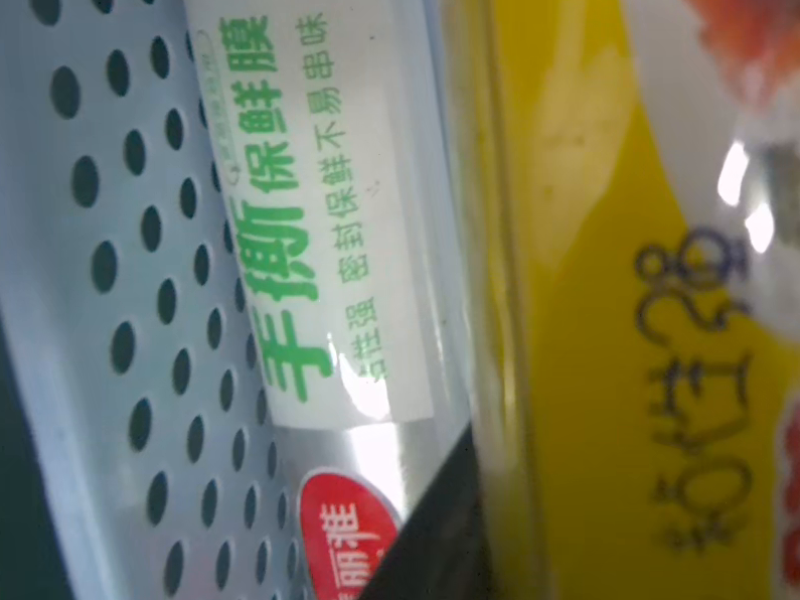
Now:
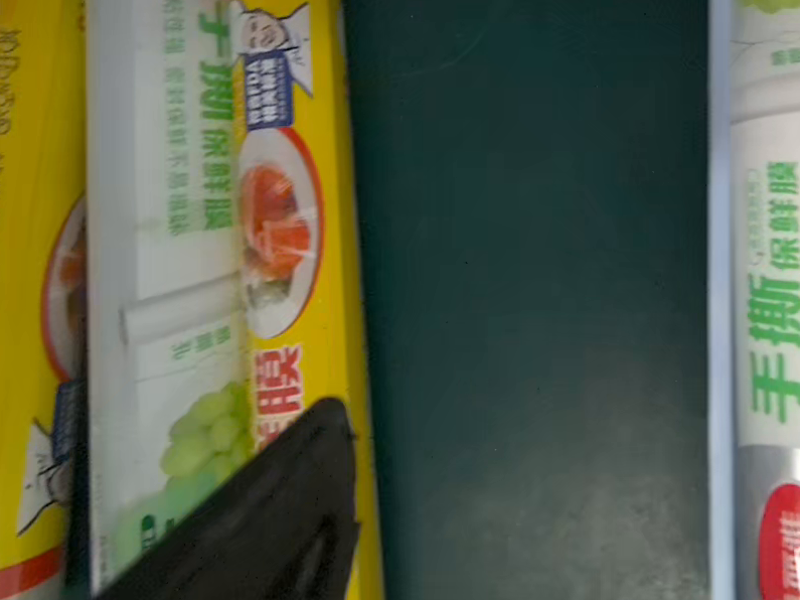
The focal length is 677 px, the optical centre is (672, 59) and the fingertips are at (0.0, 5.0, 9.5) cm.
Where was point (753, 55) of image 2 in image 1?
out of view
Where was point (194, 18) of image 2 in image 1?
out of view
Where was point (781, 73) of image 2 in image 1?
out of view
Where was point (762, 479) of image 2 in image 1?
[290, 468]
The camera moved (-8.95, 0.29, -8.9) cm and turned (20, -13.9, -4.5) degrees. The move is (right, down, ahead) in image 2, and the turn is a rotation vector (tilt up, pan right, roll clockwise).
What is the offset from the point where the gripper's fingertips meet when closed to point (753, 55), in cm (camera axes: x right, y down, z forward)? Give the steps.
In image 1: out of view, so can't triangulate
Estimated depth ~ 23.9 cm
Right of the camera = (x - centre x) * depth / focal length = (753 - 672) * 23.9 / 677 = 2.9 cm
Down from the camera = (y - centre y) * depth / focal length = (55 - 59) * 23.9 / 677 = -0.1 cm
From the fingertips = (right, down, depth) - fingertips = (2.9, -0.1, 23.9) - (0.0, 5.0, 9.5) = (2.9, -5.1, 14.4) cm
Between the fingers? no
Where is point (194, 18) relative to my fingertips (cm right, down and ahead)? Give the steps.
In image 1: out of view, so can't triangulate
Estimated depth ~ 25.3 cm
Right of the camera = (x - centre x) * depth / focal length = (194 - 672) * 25.3 / 677 = -17.9 cm
Down from the camera = (y - centre y) * depth / focal length = (18 - 59) * 25.3 / 677 = -1.5 cm
From the fingertips = (right, down, depth) - fingertips = (-17.9, -1.5, 25.3) - (0.0, 5.0, 9.5) = (-17.9, -6.5, 15.8) cm
Between the fingers? no
